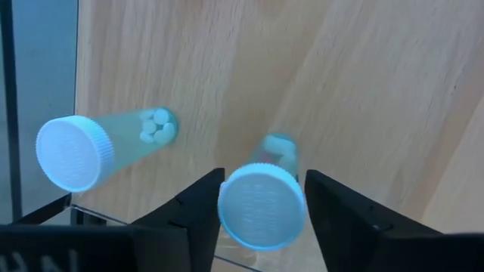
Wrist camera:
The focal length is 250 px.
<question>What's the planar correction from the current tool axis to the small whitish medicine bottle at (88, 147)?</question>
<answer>Left 2.4 inches, up 1.0 inches</answer>
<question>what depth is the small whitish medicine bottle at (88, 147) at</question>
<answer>3.2 inches</answer>
